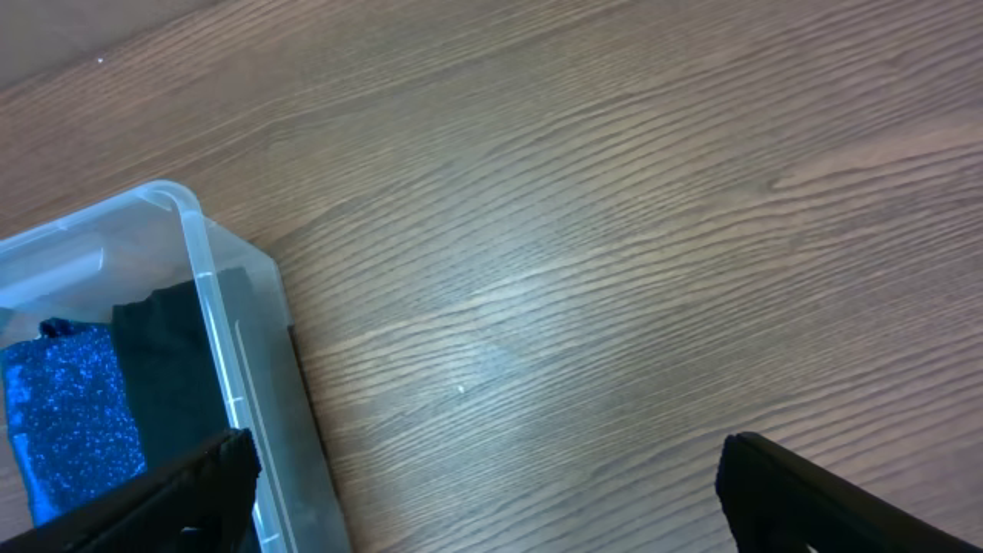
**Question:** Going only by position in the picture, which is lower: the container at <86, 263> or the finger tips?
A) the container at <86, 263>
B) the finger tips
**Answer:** B)

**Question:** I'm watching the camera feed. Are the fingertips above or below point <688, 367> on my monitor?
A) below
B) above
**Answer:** A)

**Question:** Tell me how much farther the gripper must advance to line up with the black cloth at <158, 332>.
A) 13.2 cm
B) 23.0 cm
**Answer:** B)

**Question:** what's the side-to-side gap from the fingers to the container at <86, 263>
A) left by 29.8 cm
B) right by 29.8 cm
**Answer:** A)

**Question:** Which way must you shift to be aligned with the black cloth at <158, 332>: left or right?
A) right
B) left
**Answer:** B)

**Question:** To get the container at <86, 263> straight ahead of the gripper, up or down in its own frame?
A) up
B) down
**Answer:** B)

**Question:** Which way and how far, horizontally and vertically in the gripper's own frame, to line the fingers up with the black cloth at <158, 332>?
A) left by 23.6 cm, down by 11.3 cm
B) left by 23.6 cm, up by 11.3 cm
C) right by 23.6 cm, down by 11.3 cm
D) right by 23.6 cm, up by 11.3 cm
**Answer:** A)

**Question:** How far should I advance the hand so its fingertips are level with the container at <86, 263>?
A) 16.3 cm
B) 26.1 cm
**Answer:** B)

